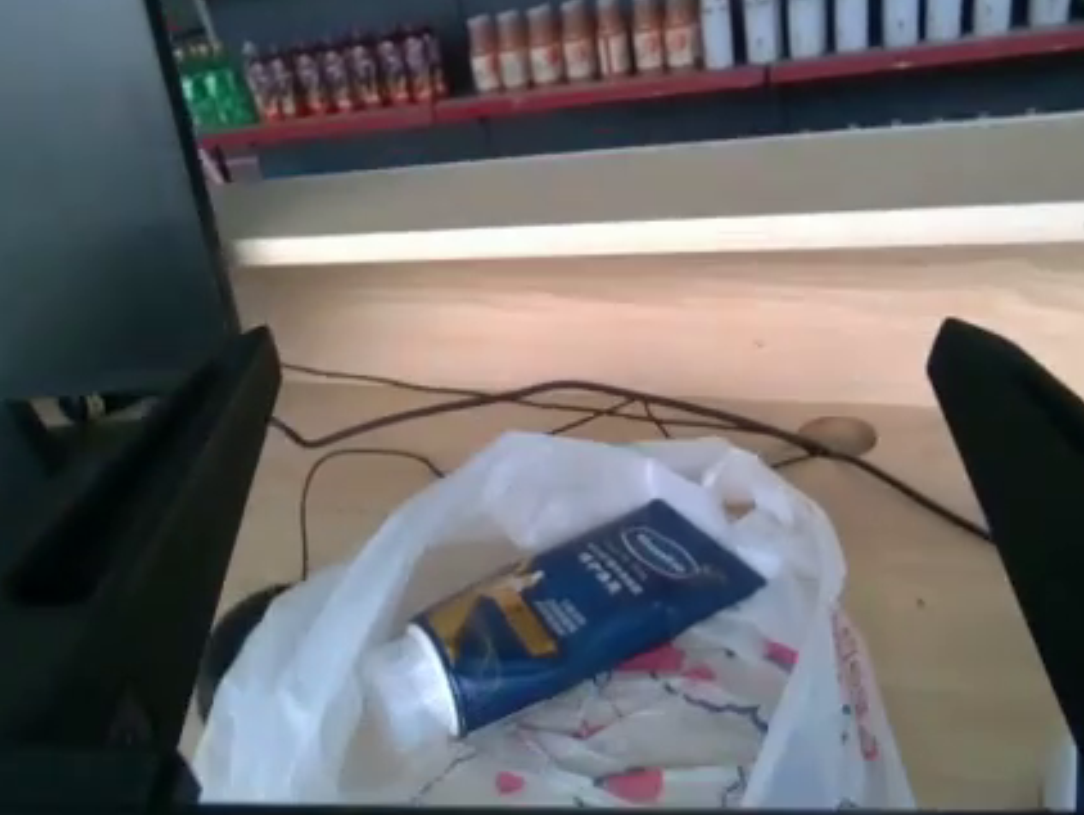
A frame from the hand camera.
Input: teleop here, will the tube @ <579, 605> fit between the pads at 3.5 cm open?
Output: no
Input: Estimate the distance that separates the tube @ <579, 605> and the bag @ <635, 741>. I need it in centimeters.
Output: 6.8 cm or so.
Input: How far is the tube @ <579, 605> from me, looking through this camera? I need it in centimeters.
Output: Approximately 41.8 cm.
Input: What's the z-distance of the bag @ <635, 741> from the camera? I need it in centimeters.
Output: I'd estimate 38.2 cm.
